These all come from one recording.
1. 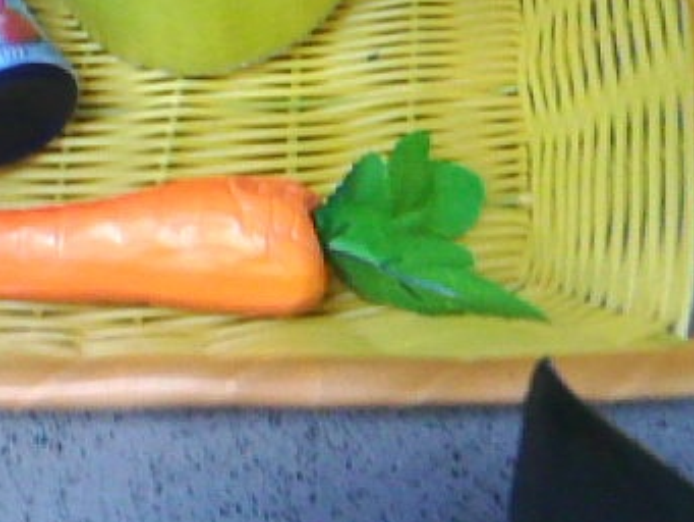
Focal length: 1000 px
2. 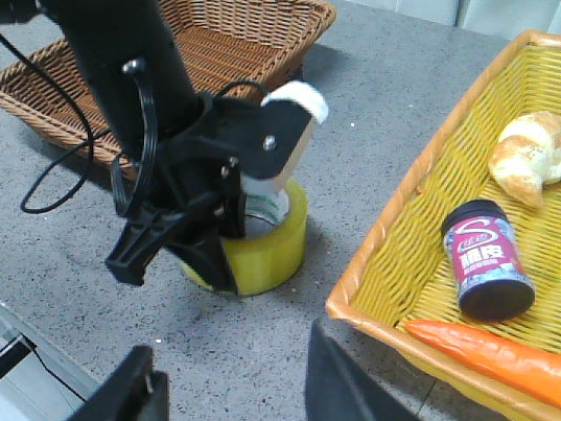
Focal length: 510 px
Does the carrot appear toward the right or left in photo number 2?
right

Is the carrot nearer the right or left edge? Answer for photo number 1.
left

